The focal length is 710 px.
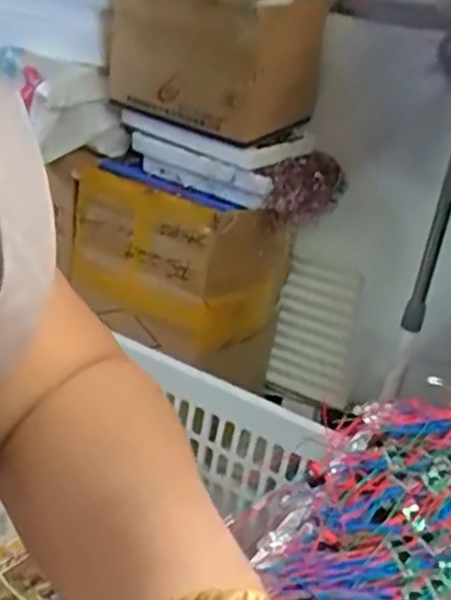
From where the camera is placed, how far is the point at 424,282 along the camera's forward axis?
1.41 m

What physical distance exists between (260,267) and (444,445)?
1075 mm

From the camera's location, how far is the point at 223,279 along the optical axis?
1390mm

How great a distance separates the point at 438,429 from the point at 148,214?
1.13 metres

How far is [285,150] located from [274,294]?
32.5 cm

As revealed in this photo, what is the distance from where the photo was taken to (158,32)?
1.50 m

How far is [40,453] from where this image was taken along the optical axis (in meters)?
0.26

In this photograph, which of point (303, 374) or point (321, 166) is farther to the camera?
point (303, 374)

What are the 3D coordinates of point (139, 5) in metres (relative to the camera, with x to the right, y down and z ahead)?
(-0.180, -0.615, 1.510)

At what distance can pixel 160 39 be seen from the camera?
1501 mm

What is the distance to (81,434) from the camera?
0.842 feet

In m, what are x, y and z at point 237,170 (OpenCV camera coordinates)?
(0.026, -0.264, 1.465)

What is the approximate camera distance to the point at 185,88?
4.841 feet

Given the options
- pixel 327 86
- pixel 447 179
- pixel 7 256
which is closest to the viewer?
pixel 7 256

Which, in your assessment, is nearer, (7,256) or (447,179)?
(7,256)

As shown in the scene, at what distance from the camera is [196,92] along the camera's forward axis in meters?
1.46

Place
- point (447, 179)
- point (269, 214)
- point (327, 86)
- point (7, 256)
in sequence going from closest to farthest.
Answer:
point (7, 256), point (447, 179), point (269, 214), point (327, 86)

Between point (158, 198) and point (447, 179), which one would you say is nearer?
point (447, 179)

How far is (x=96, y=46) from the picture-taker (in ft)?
5.15

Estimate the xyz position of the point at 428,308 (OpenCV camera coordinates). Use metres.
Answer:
(0.393, 0.017, 1.375)

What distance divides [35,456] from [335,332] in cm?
146.7

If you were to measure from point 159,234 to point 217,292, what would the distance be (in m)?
0.19

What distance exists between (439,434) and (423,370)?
3.142ft
